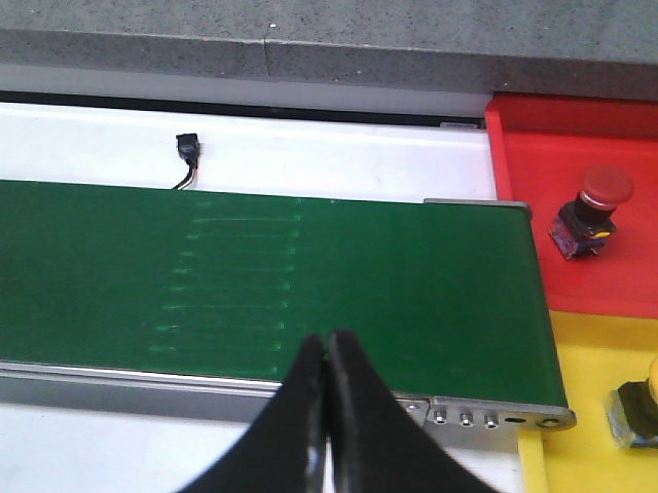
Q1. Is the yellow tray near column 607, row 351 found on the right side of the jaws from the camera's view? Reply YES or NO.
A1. YES.

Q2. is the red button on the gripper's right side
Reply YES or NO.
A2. YES.

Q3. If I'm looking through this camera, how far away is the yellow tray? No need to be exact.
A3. 37 centimeters.

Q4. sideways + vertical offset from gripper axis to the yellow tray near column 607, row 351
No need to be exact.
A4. 20 centimeters to the right and 14 centimeters down.

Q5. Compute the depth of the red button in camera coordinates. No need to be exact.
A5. 37 centimeters.

